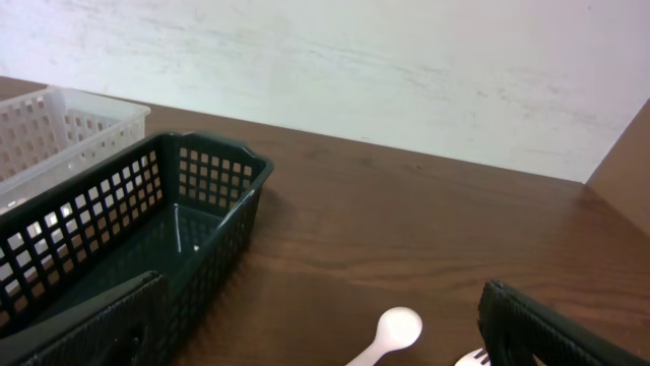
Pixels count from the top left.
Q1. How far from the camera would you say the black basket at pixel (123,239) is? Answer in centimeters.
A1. 31.0

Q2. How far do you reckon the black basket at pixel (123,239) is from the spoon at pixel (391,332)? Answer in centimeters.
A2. 26.0

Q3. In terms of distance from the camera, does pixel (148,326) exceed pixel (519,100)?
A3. No

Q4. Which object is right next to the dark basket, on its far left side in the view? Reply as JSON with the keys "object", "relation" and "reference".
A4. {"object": "white basket", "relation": "next to", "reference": "dark basket"}

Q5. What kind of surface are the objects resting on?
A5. A brown wood-grain surface

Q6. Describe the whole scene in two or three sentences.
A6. Two baskets with grid-like holes, one dark and one white, sit side by side at the left on a brown wood-grain surface. A white spoon lies near the bottom centre, with part of another white utensil with tines to its right. Two dark gripper fingers reach in from the lower corners, and a plain white wall is behind.

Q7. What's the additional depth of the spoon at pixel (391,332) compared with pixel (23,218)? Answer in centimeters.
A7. 6.7

